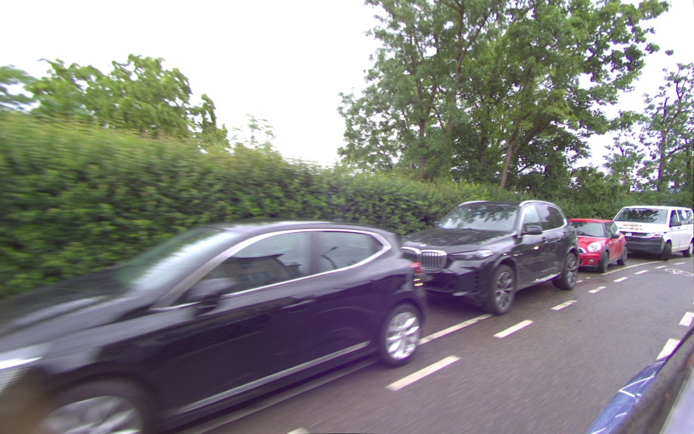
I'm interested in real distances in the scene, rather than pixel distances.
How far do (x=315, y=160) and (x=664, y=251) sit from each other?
42.1 feet

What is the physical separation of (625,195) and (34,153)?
24728 mm

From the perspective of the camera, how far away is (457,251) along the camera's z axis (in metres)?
5.29

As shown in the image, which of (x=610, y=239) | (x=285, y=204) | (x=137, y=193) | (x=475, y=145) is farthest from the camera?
(x=475, y=145)

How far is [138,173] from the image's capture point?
564 cm

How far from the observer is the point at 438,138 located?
16.0 metres

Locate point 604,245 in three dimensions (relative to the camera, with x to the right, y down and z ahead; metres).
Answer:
(6.99, 0.83, 9.56)

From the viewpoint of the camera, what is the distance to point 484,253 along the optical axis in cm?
528

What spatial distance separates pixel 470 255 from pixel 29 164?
6270 millimetres

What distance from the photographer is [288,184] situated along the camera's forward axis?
24.7 ft

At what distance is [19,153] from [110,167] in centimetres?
107

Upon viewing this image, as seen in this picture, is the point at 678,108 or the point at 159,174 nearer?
the point at 159,174

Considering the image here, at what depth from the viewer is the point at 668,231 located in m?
12.7

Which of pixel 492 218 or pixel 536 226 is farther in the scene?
pixel 492 218

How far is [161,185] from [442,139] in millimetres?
10842

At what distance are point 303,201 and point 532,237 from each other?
14.8ft

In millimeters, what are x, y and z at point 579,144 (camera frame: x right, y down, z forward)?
(11073, -3071, 16772)

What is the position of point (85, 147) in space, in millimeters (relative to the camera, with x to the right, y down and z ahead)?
(-3600, -878, 5035)

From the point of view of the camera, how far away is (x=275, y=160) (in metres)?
7.59

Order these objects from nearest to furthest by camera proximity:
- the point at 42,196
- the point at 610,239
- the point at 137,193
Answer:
1. the point at 42,196
2. the point at 137,193
3. the point at 610,239

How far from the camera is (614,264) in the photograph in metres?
10.9

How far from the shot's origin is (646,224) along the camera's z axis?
1307 cm
